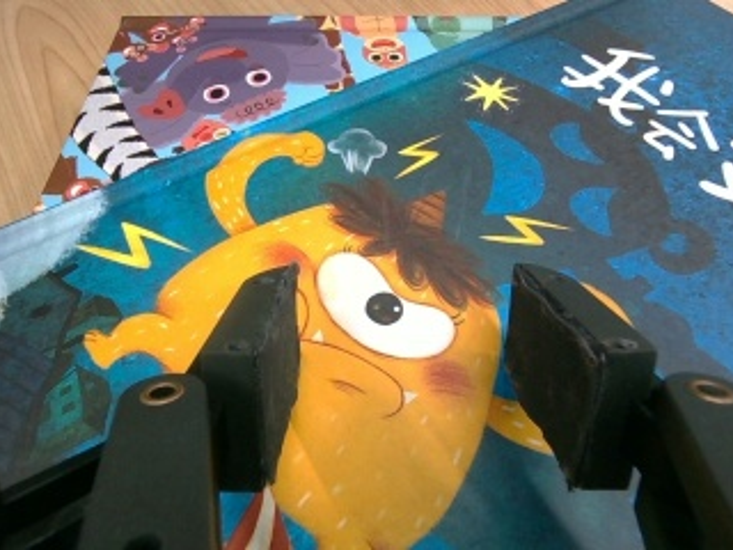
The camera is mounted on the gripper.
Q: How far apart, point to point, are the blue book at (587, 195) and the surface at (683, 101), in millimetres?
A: 53 mm
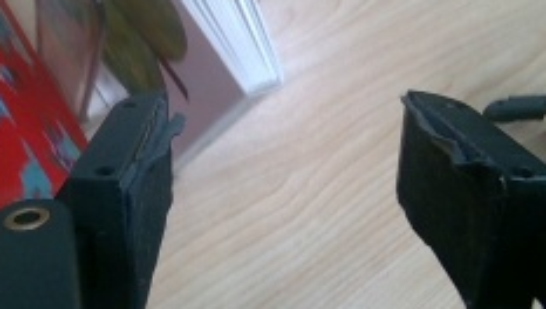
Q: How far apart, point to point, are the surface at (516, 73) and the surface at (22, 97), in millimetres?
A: 365 mm
